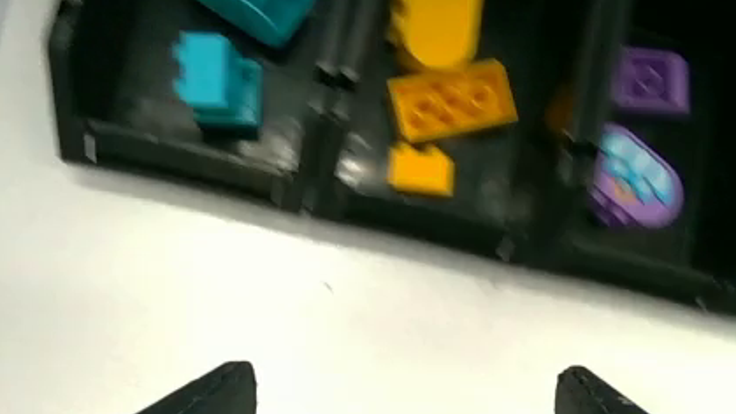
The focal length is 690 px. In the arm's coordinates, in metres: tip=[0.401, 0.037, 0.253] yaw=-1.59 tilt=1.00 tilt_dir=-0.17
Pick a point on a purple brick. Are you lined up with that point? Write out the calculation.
Purple brick: pixel (649, 78)
Spot straight below the gripper: (320, 371)
Offset right in the picture: about 0.183 m
Offset up in the picture: about 0.171 m
Picture right, in the arm's axes = (cos(yaw), sin(yaw)) = (cos(-1.59), sin(-1.59)) = (-0.019, -1.000)
Picture up, in the arm's axes = (-sin(yaw), cos(yaw)) = (1.000, -0.019)
Move = offset right * picture right + offset up * picture up = 0.183 * (-0.019, -1.000) + 0.171 * (1.000, -0.019) = (0.168, -0.186) m
Target = tip + move = (0.401, 0.037) + (0.168, -0.186) = (0.569, -0.149) m
Distance to move = sqrt(0.168^2 + (-0.186)^2) = 0.251 m
Lined up (within 0.02 m)? 0.251 >= 0.02, so no
